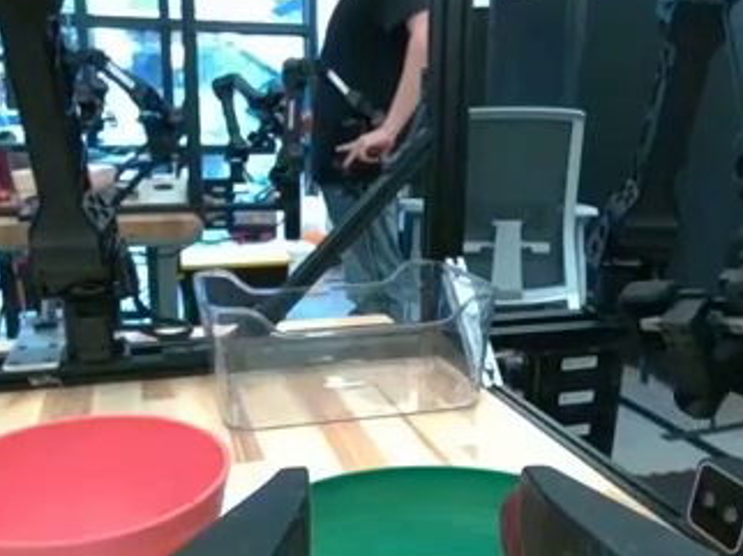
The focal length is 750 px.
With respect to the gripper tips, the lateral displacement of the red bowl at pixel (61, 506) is 17.8 cm left.
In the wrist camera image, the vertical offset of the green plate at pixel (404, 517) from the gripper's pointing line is 18.0 cm down.
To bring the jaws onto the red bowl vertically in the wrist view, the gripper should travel 16.5 cm down.
